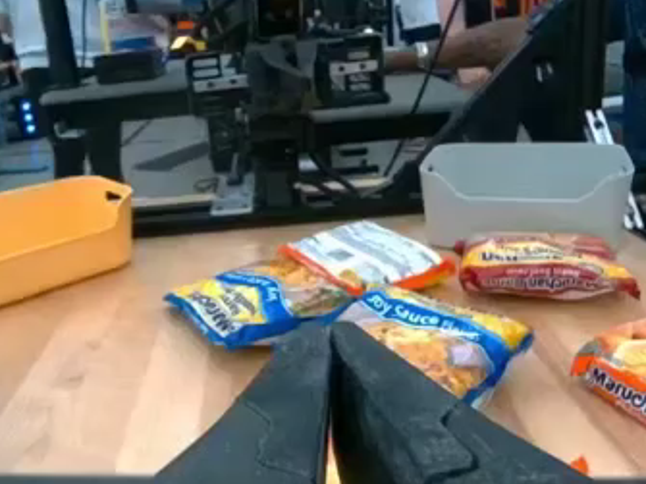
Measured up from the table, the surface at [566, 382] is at 0.0 centimeters.
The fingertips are 18.8 centimeters off the table.
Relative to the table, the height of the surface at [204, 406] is 0.0 centimeters.
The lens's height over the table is 24.7 centimeters.
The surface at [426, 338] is 4.9 centimeters above the table.
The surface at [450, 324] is 5.0 centimeters above the table.
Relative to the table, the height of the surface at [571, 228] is 3.1 centimeters.
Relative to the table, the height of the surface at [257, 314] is 3.1 centimeters.
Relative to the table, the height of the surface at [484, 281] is 2.4 centimeters.
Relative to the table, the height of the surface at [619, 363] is 3.1 centimeters.
